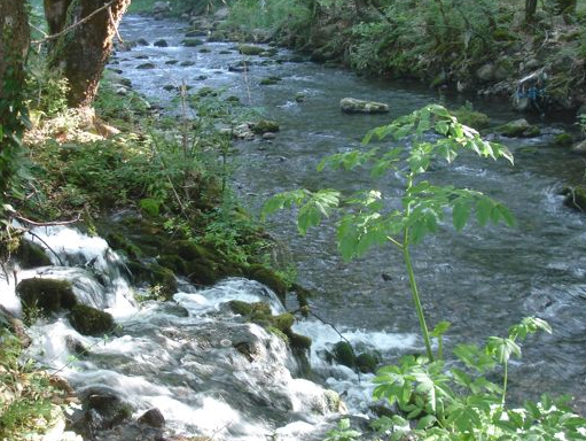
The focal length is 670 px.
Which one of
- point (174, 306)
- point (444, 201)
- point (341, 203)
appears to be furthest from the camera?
point (341, 203)

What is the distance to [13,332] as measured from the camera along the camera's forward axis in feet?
13.0

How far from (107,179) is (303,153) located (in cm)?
518

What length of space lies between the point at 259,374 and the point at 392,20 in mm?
15227

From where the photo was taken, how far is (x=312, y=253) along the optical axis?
8.47 meters

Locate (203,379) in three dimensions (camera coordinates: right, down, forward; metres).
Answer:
(-0.68, 1.20, 5.08)

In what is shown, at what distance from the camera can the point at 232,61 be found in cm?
2128

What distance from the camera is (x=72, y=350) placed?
499 centimetres

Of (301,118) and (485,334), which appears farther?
(301,118)

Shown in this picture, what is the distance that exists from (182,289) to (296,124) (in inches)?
317

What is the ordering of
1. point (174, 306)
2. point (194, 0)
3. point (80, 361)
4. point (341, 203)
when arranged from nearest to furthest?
1. point (80, 361)
2. point (174, 306)
3. point (341, 203)
4. point (194, 0)

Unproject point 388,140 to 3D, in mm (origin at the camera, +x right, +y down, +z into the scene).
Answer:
(1876, -1574, 13297)

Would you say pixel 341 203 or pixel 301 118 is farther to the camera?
pixel 301 118

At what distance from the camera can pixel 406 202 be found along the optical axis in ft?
9.39

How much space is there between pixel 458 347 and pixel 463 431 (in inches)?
23.1

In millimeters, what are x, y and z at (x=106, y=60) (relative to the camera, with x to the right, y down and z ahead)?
(-2630, -2251, 9326)

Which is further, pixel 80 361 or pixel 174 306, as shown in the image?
pixel 174 306

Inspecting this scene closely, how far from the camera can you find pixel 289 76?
63.6 feet

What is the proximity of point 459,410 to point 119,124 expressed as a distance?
8465mm

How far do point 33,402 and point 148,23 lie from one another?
34.2m

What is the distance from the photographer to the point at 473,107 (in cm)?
1503

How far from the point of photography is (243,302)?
643cm

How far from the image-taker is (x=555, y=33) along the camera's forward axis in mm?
15675
